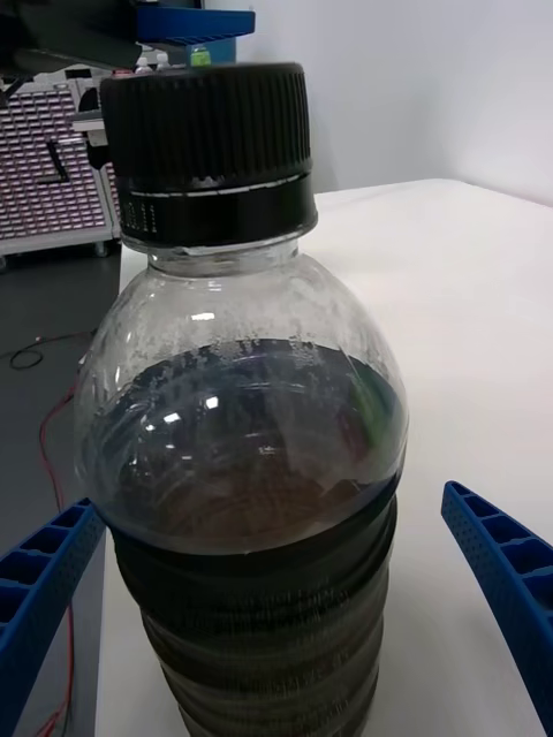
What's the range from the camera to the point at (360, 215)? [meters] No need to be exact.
Approximately 0.68 m
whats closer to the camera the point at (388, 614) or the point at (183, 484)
The point at (183, 484)
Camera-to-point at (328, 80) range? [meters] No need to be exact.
Approximately 1.24 m
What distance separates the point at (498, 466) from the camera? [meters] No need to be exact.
Approximately 0.24 m
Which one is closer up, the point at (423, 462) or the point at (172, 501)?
The point at (172, 501)
